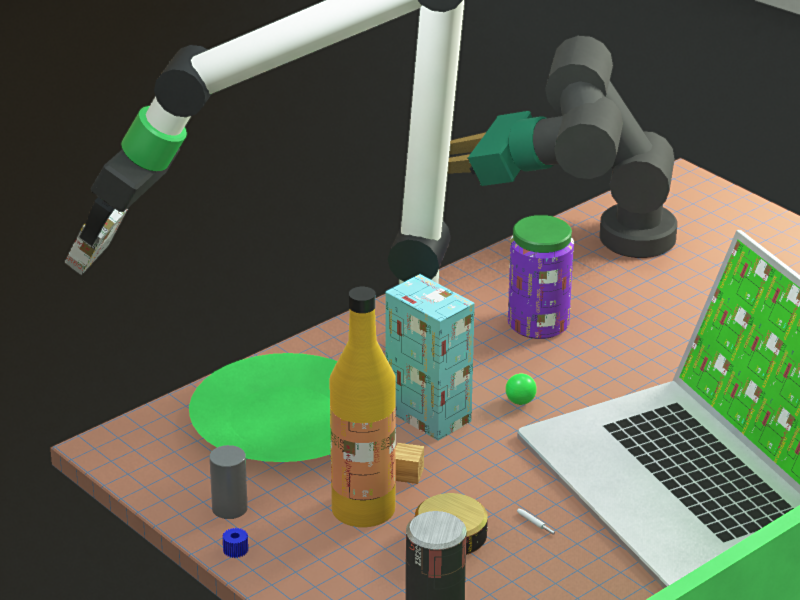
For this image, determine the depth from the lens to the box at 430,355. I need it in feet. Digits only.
8.9
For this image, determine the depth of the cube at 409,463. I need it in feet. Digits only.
8.8
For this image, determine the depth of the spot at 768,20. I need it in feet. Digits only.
19.2
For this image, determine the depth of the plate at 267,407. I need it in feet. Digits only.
9.3
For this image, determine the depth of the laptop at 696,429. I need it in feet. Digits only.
9.1
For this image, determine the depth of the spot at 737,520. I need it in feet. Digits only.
8.6
